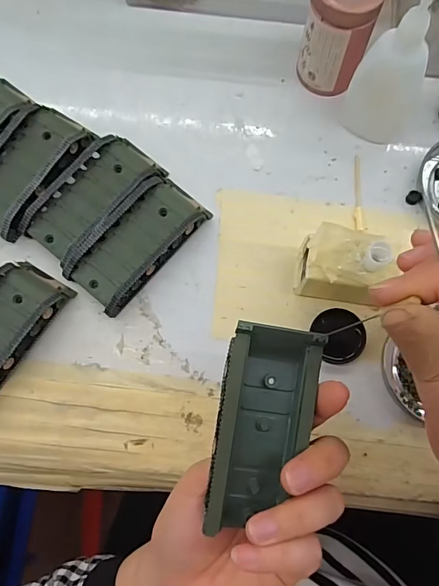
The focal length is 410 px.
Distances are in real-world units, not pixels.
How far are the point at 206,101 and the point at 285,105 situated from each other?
0.058 m

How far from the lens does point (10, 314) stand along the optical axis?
26.1 centimetres

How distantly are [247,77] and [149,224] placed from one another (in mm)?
145

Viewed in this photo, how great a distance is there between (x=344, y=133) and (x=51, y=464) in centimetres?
30.4

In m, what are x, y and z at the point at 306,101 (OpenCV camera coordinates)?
(0.066, -0.139, 0.331)

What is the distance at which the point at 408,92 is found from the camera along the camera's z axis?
284 mm

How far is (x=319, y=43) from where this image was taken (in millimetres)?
301

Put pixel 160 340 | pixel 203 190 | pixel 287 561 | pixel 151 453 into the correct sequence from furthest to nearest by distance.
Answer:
pixel 203 190, pixel 160 340, pixel 151 453, pixel 287 561

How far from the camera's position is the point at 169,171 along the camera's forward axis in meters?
0.311

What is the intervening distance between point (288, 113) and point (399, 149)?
0.085 m

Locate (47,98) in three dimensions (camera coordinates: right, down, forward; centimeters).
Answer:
(-12.6, -13.9, 33.2)

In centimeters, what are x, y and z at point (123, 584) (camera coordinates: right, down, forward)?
(-5.4, 16.3, 21.3)

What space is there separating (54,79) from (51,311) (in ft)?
0.614

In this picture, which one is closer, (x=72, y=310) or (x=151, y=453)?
(x=151, y=453)

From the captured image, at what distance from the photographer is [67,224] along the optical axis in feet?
0.942

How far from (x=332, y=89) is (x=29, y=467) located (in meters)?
0.332

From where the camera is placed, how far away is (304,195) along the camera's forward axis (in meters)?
0.306

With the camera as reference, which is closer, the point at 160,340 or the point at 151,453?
the point at 151,453

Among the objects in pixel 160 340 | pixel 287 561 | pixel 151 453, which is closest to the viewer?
pixel 287 561

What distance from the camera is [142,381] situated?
26.2cm

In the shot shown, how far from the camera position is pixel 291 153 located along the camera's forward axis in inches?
12.47

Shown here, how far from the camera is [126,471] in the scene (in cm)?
24.4

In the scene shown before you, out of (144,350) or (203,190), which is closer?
(144,350)
